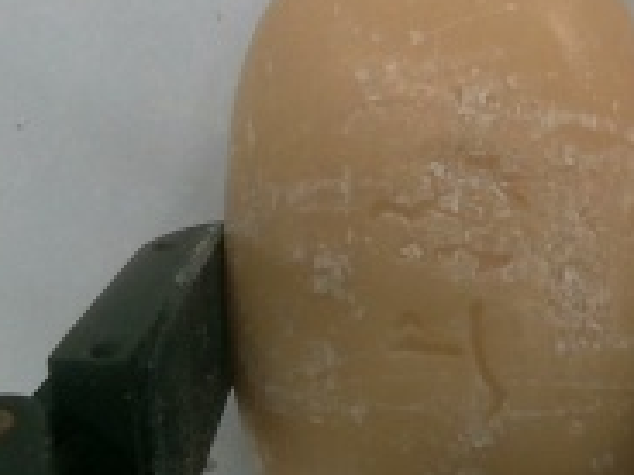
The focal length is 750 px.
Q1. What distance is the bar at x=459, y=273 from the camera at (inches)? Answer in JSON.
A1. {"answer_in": 2.8}

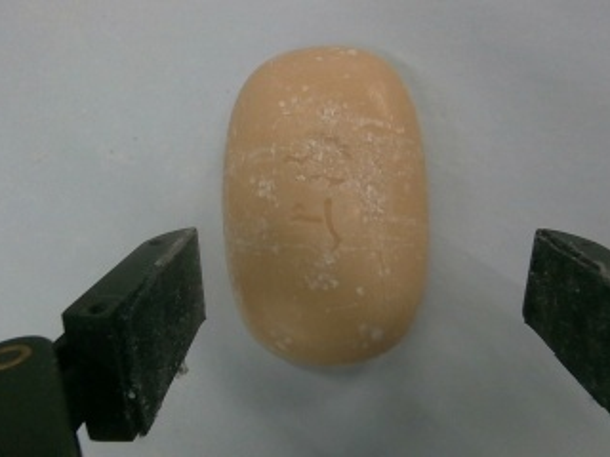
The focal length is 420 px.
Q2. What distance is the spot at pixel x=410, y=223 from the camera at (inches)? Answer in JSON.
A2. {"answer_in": 4.2}

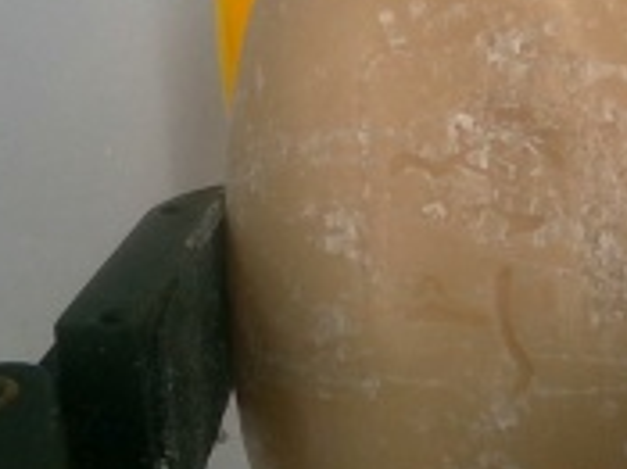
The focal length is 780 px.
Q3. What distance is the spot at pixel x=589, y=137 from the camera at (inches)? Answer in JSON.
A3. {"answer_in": 2.7}

